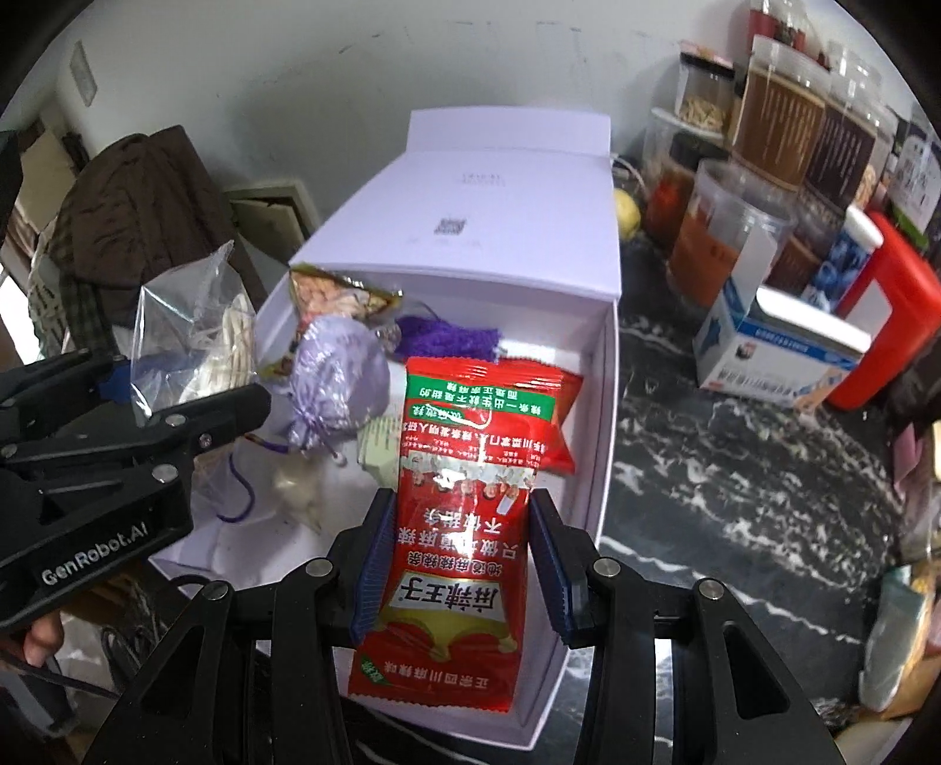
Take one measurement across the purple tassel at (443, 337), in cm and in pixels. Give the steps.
Physical size ~ 6.3 cm
Edges: (401, 336), (499, 340)
Size in pixels = sqrt((499 - 401)**2 + (340 - 336)**2) = 98 px
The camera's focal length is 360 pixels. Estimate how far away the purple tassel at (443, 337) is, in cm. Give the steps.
Depth = focal length * physical size / size in pixels = 360 * 6.3 / 98 = 23.1 cm
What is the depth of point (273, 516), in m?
0.198
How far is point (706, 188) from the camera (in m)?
0.172
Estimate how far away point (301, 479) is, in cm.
20.7
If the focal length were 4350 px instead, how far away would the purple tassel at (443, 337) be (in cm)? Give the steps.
Depth = focal length * physical size / size in pixels = 4350 * 6.3 / 98 = 279.6 cm
